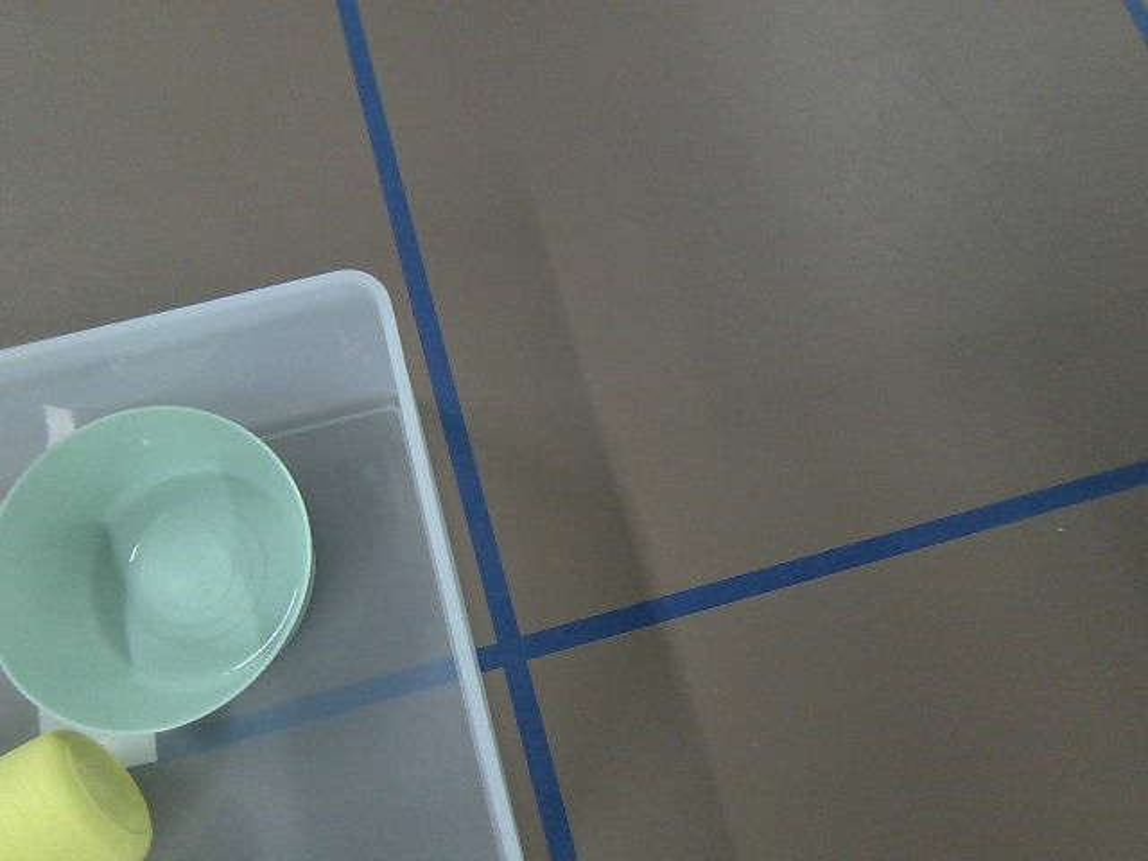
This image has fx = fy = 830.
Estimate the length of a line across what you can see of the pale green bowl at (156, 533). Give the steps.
Actual size ≈ 12.1 cm
Edges: (156, 408), (156, 730)
Size in pixels = 730 - 408 = 322 px
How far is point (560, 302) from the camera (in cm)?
38.6
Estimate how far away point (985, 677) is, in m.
0.34
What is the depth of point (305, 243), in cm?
39.2
